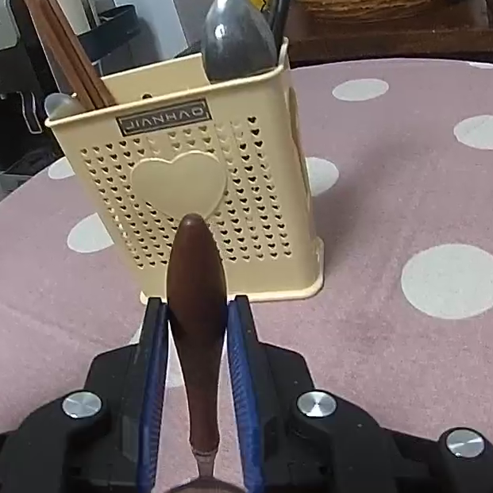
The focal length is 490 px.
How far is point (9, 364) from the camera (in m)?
0.336
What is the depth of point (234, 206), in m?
0.285
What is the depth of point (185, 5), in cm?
101.7
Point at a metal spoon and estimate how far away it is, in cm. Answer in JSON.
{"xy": [196, 310], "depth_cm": 11.8}
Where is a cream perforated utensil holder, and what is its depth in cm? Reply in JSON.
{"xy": [196, 183], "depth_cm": 27.9}
